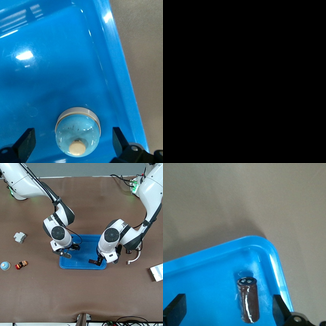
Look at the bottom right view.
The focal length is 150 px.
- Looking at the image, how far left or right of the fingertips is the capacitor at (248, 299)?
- right: 24 mm
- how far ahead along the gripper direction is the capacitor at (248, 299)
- 44 mm
